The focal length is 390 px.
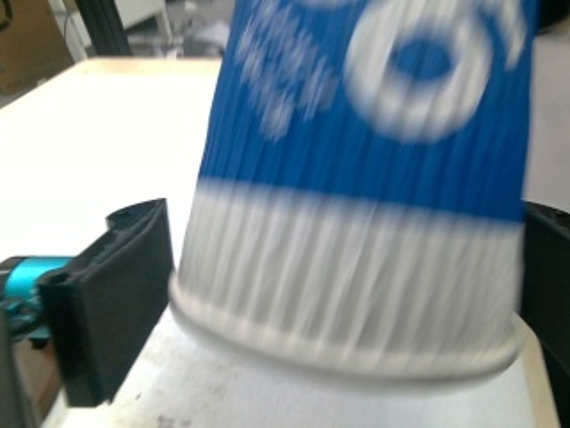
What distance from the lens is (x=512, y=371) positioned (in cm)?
18.1

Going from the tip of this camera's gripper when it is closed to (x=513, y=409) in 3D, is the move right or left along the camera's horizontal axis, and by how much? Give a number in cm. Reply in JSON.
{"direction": "right", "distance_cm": 8.9}

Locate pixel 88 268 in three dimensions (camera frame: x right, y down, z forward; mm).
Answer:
(-33, 9, 66)

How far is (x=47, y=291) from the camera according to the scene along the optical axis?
0.062 metres

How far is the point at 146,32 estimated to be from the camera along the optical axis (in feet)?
8.668

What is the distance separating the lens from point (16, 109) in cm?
46.9

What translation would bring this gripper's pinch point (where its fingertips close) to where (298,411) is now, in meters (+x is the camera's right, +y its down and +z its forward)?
(-0.008, 0.084, 0.065)

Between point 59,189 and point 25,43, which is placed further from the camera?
point 25,43

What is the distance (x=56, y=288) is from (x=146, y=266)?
0.071 feet

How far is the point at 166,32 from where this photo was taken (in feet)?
8.439

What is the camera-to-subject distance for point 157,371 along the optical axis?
199 millimetres

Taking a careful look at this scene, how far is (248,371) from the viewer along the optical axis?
19.5 cm

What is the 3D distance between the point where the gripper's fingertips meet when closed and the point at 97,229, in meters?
0.233

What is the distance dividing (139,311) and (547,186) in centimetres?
149.6

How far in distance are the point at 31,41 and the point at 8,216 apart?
2346 mm

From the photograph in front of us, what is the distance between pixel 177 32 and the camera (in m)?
2.636

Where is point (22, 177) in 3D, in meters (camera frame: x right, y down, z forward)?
(-0.235, -0.033, 0.353)

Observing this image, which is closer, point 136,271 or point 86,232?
point 136,271

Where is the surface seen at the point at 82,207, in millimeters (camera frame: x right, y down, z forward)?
(-159, -5, 310)

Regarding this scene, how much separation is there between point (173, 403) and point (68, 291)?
0.149 m

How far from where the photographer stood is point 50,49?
2.195 metres

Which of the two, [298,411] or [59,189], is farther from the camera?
[59,189]

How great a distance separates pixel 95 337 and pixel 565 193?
1505 millimetres

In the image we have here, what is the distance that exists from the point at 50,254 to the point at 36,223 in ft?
0.139

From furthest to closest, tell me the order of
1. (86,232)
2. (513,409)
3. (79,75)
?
(79,75) → (86,232) → (513,409)

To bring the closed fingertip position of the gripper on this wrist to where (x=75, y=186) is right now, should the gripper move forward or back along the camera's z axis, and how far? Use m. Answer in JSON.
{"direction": "forward", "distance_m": 0.221}

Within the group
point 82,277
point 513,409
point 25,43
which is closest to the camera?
point 82,277
